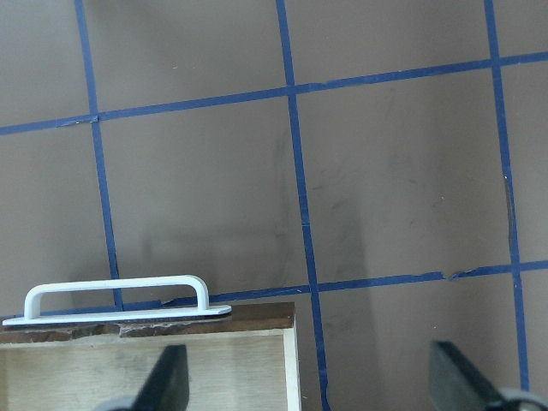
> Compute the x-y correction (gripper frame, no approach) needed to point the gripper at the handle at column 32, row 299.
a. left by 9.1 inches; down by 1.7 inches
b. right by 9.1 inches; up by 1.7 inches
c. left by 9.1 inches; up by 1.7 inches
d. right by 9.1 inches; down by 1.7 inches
a
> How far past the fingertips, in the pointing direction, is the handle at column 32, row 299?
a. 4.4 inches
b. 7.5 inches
b
